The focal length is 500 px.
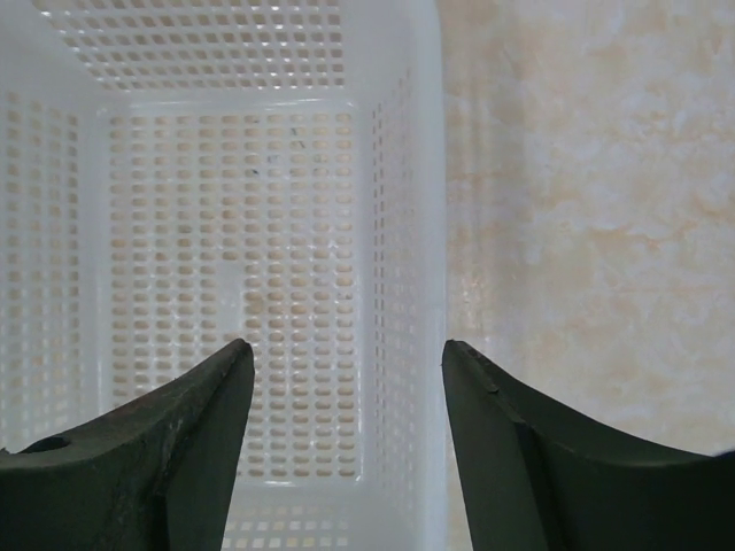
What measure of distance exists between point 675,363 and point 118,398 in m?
0.398

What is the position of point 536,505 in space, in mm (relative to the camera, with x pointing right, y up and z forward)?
(25, -34, 73)

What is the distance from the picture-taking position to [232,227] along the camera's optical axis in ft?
1.149

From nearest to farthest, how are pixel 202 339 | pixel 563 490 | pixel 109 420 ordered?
pixel 563 490
pixel 109 420
pixel 202 339

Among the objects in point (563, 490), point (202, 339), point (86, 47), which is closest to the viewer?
point (563, 490)

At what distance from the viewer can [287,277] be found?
0.350 m

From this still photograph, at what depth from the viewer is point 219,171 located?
0.350m

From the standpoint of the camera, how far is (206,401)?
0.100 m

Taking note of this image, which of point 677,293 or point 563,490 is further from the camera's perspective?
point 677,293

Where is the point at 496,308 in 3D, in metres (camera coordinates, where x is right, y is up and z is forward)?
(0.091, -0.023, 0.351)

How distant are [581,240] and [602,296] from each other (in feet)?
0.139

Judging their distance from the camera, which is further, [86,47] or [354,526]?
[354,526]

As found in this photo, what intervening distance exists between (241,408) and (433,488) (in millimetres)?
151

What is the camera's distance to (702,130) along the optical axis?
352mm

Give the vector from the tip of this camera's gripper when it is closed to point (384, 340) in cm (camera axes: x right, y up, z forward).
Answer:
(1.6, -2.2, 18.5)

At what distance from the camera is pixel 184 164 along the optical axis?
350mm

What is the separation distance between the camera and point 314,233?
0.350 meters

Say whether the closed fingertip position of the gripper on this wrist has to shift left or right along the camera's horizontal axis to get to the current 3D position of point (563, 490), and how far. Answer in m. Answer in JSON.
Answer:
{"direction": "right", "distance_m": 0.031}

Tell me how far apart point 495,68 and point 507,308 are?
170mm

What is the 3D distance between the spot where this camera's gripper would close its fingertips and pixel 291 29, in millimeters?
214

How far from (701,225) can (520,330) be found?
14.9cm

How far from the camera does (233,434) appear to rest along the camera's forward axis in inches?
4.93

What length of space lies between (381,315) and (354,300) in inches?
0.91

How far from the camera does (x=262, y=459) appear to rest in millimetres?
350

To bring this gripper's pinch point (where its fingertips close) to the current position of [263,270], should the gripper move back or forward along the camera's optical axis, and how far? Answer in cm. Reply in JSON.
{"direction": "forward", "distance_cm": 20.1}

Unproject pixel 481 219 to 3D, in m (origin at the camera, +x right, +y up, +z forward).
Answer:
(0.080, 0.039, 0.351)

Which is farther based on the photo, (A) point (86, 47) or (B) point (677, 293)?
(B) point (677, 293)
